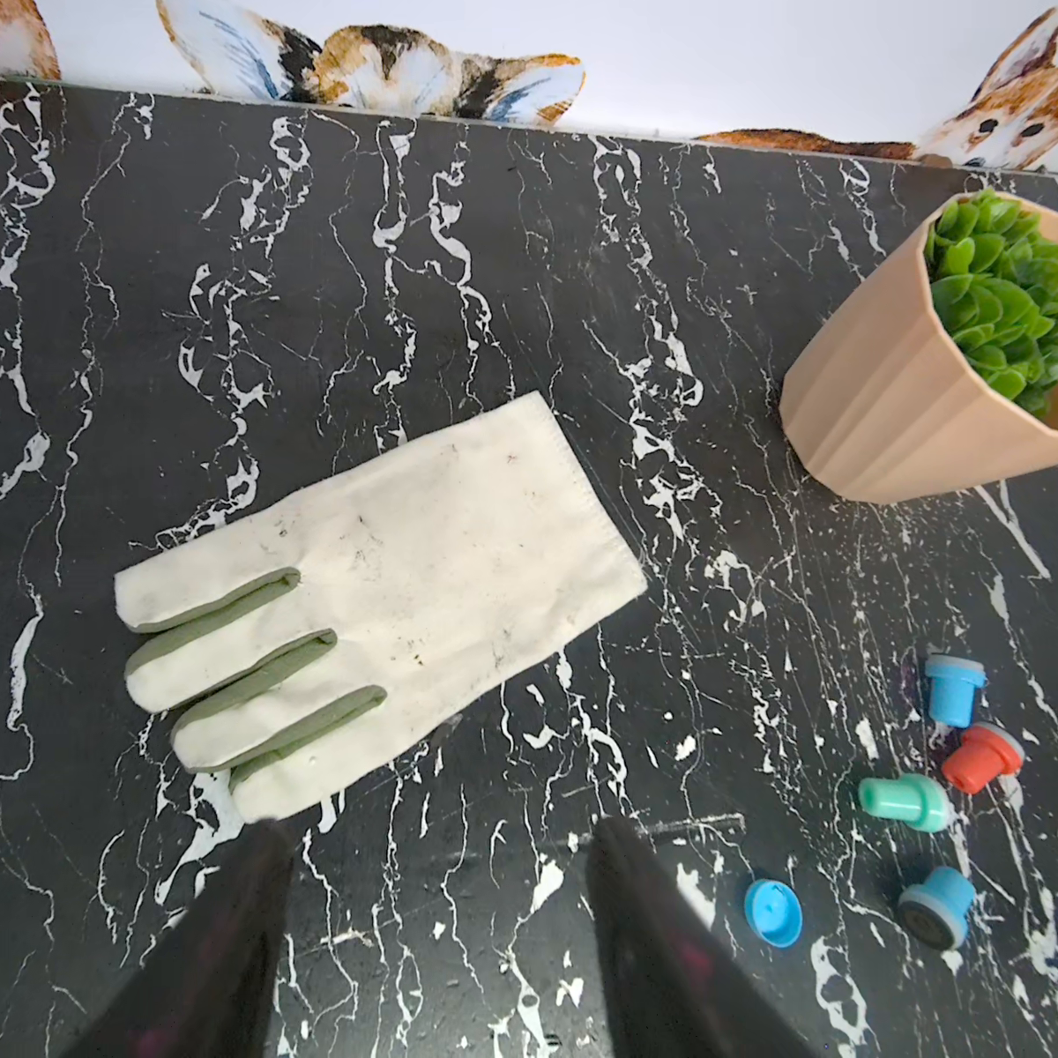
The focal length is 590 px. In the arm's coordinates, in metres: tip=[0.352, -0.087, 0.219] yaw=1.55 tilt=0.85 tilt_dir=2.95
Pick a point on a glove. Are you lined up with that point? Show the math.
Glove: at (349, 611)
Going straight down, the gripper lands at: (367, 789)
Gap right in the image: about -0.014 m
Gap up in the image: about 0.078 m
Image right, in the arm's axes = (cos(yaw), sin(yaw)) = (cos(1.55), sin(1.55)) = (0.021, 1.000)
Image up, in the arm's axes = (-sin(yaw), cos(yaw)) = (-1.000, 0.021)
Move = gap right * image right + gap up * image up = -0.014 * (0.021, 1.000) + 0.078 * (-1.000, 0.021) = (-0.078, -0.012) m
Target = tip + move = (0.352, -0.087) + (-0.078, -0.012) = (0.274, -0.099) m
Distance to move = sqrt((-0.078)^2 + (-0.012)^2) = 0.079 m
Lined up (within 0.02 m)? 0.079 >= 0.02, so no
